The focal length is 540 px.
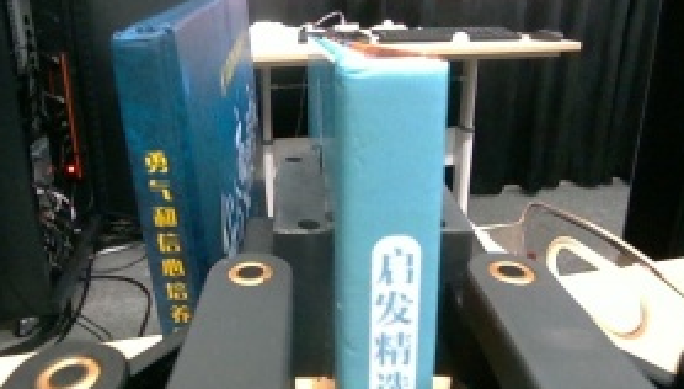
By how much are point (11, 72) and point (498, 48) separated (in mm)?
1267

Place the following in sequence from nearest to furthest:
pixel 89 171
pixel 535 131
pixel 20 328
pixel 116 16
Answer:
1. pixel 20 328
2. pixel 116 16
3. pixel 89 171
4. pixel 535 131

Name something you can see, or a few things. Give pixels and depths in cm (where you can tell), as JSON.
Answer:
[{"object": "clear acrylic book stand", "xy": [608, 269]}, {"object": "animal picture book", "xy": [389, 220], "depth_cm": 6.6}, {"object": "dark blue book", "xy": [185, 158], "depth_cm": 8.6}]

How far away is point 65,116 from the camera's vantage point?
5.597 ft

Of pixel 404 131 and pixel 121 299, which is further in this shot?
pixel 121 299

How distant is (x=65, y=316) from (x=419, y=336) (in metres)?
1.67

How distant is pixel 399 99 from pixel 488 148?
7.743 feet

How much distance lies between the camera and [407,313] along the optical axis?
69 mm

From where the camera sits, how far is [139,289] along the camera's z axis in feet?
5.50

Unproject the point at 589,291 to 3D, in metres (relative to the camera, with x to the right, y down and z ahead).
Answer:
(0.156, 0.061, 0.357)

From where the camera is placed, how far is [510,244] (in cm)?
39.6

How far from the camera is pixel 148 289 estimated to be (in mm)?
1679

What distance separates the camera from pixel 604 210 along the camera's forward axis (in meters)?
2.32

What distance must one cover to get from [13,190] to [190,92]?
1.44 meters

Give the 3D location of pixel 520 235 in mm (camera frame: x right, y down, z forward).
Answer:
(125, 28, 392)

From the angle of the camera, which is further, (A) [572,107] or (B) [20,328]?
(A) [572,107]

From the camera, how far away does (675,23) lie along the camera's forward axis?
1273 millimetres

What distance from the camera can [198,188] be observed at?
0.301 feet
